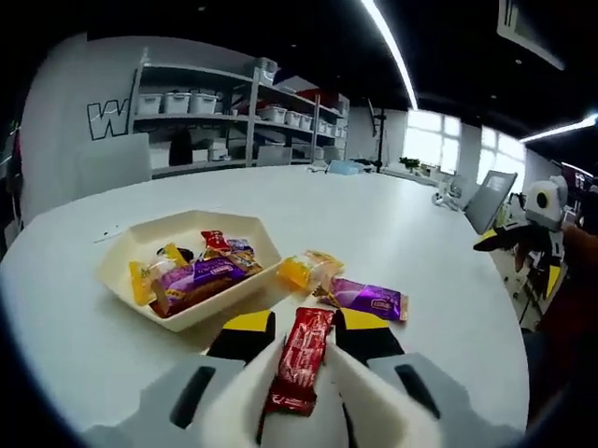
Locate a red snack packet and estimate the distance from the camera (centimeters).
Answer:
(301, 359), 8.4 centimeters

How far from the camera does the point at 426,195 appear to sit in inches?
34.36

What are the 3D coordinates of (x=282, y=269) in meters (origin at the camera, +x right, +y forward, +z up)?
(-0.020, 0.187, -0.043)

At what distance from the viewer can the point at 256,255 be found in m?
0.23

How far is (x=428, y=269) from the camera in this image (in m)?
0.23

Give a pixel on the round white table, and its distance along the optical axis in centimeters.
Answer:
[420,215], 49.1 centimeters

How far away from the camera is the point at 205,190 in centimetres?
52.9

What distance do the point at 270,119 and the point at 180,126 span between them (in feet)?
4.05

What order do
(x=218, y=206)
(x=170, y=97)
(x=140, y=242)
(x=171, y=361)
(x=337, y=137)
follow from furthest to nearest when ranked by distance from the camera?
(x=337, y=137) > (x=170, y=97) > (x=218, y=206) > (x=140, y=242) > (x=171, y=361)

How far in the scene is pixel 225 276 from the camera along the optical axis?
0.461ft

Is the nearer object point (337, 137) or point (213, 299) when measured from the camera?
point (213, 299)

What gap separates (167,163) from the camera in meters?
1.73

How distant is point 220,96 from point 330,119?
8.739ft

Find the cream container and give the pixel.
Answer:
(120, 278)

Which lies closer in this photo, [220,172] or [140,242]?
[140,242]

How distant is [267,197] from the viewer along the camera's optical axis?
0.51 metres

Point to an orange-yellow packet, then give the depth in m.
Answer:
(305,271), 0.187 m

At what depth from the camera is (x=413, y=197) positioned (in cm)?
75.4

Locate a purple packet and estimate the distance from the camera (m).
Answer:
(366,299), 0.156 m

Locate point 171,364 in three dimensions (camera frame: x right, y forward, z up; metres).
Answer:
(-0.091, 0.087, -0.096)

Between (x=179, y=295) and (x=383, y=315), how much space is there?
16.0cm

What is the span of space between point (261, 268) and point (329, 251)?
109mm
